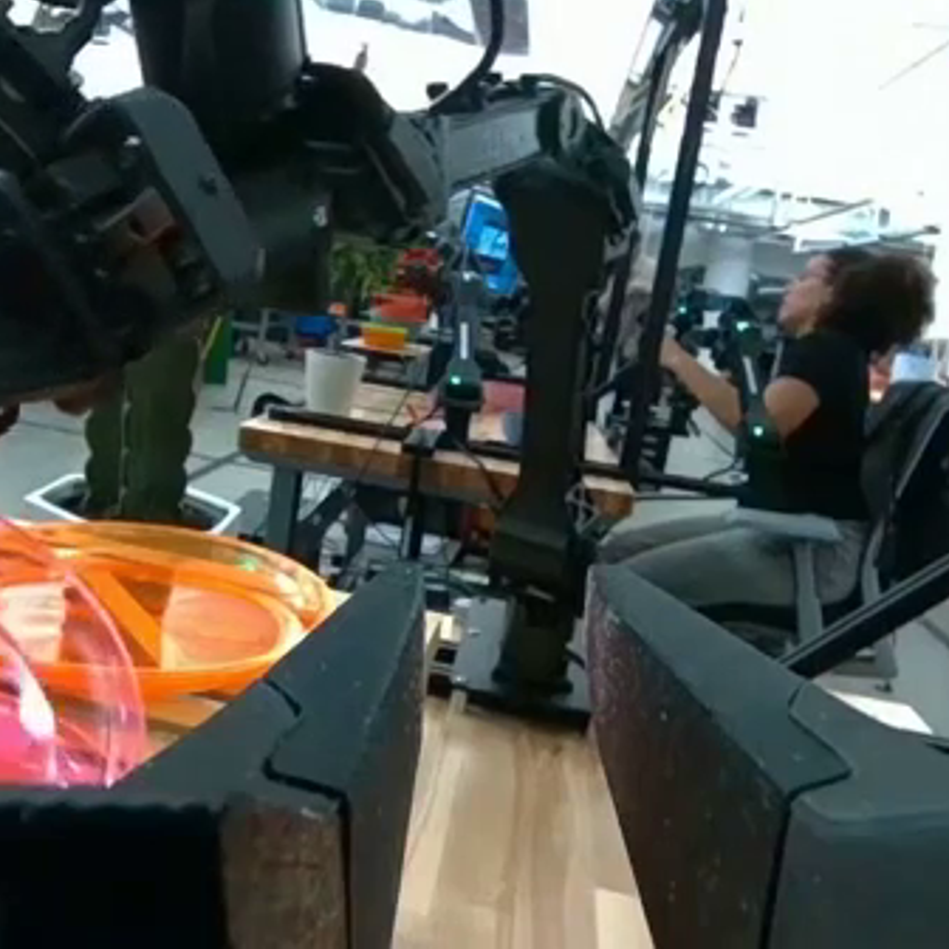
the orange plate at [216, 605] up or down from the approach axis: down
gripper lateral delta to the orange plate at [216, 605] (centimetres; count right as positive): -10.0
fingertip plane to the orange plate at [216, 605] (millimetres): 234
